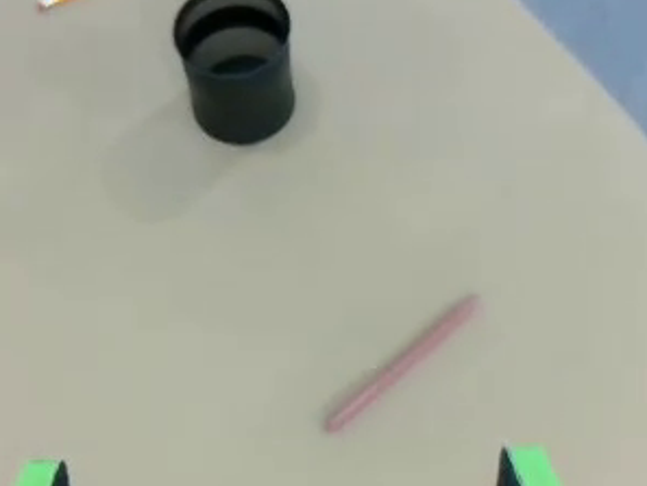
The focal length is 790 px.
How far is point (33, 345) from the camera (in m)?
0.561
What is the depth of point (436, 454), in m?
0.520
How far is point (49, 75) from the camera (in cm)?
64.2
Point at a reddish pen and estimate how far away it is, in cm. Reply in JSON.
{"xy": [462, 310], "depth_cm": 54.9}
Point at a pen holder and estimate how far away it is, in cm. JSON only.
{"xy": [236, 22], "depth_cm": 57.7}
